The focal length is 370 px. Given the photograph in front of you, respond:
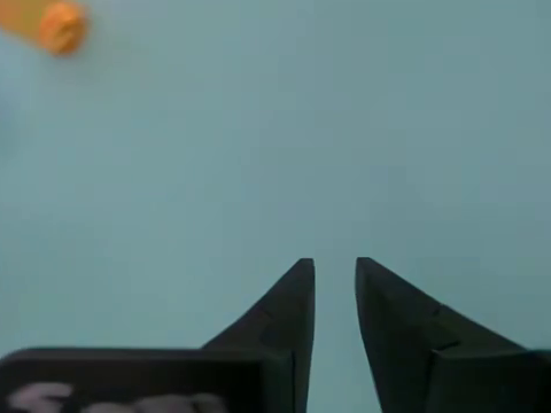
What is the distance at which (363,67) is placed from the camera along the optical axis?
0.182 m

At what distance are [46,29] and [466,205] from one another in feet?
0.930

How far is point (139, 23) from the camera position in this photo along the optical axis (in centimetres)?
24.6

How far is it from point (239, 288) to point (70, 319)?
5.02 inches

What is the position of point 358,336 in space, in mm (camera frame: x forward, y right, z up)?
(171, 39, -61)

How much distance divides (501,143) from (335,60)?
0.089 metres

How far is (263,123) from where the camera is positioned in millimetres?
202

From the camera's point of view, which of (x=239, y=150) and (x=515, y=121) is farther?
(x=239, y=150)

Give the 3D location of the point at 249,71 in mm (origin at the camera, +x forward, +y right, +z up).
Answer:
(209, -14, 76)

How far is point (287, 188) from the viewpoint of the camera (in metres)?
0.192

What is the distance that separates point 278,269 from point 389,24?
134 millimetres

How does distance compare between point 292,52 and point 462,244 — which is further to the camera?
point 292,52

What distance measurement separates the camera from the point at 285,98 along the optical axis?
19.8cm

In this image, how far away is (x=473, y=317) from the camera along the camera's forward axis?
0.151 meters

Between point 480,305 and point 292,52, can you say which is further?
point 292,52

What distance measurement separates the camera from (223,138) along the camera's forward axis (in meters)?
0.212

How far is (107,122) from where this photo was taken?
0.249m

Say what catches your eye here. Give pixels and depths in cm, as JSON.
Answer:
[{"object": "small orange bottle", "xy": [38, 21], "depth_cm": 25.5}]
